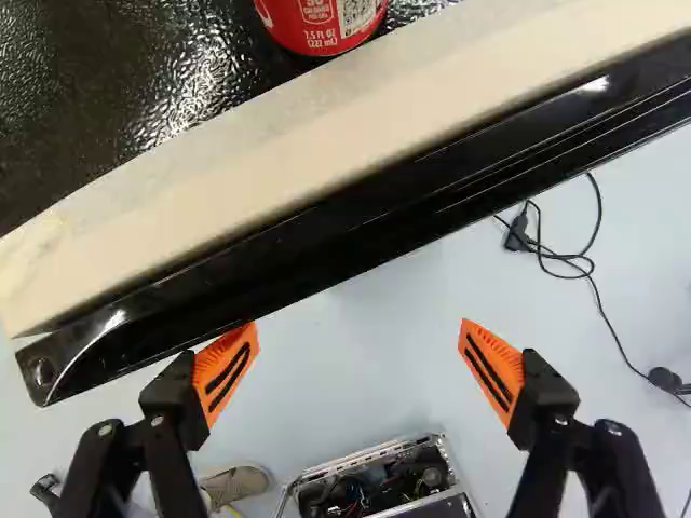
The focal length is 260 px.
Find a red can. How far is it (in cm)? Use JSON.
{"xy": [324, 24], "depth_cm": 9.6}
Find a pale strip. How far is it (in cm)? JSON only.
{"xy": [269, 178], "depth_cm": 11.6}
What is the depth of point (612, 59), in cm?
10.8
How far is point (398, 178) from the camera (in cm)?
11.7
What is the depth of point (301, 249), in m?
0.122
